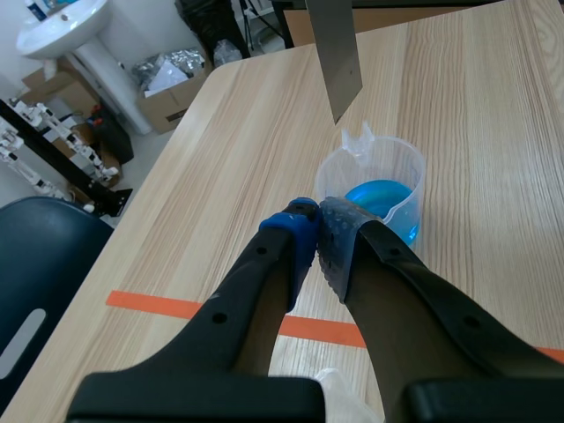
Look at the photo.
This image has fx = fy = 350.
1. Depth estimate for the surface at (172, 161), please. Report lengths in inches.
Around 22.7 inches.
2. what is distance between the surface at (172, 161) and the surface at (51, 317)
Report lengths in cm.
Around 32.5 centimetres.
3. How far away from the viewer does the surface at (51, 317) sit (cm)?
Around 56.5 centimetres.
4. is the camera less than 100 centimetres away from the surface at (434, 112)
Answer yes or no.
Yes.
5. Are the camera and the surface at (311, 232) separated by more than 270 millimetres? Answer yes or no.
No.
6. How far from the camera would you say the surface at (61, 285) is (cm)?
Around 57.1 centimetres.
